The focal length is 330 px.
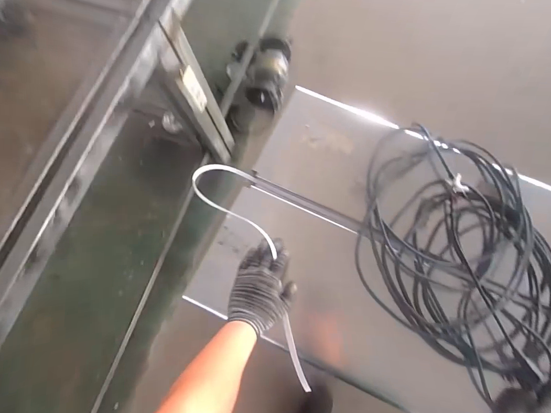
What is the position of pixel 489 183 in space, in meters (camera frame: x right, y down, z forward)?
(0.473, -0.050, 0.679)

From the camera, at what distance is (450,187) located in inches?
26.48

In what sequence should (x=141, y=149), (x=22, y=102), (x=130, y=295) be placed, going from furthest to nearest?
(x=141, y=149) > (x=130, y=295) > (x=22, y=102)

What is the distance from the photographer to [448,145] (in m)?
0.729

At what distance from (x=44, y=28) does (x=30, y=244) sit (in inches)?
21.46

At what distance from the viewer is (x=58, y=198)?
714mm

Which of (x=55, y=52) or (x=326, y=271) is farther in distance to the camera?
(x=326, y=271)

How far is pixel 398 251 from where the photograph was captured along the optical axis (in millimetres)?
672

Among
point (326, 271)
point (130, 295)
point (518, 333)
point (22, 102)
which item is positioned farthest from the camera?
point (130, 295)

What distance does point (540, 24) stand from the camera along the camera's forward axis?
1.162 meters

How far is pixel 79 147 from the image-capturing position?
742mm

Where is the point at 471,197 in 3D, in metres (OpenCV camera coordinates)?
(0.434, -0.020, 0.685)

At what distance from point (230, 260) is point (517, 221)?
2.006 ft

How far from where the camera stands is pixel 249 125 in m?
1.553

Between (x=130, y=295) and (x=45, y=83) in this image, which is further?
(x=130, y=295)

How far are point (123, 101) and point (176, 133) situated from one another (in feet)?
2.054

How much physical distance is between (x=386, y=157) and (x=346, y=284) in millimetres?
555

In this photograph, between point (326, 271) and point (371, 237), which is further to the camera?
point (326, 271)

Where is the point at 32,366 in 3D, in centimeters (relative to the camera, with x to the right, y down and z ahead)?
(-94.7, 62.5, 142.1)

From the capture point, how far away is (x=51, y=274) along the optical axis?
1470mm

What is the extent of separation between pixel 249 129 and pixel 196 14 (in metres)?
0.740

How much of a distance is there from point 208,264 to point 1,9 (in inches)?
29.73

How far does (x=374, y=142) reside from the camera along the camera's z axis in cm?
71.9
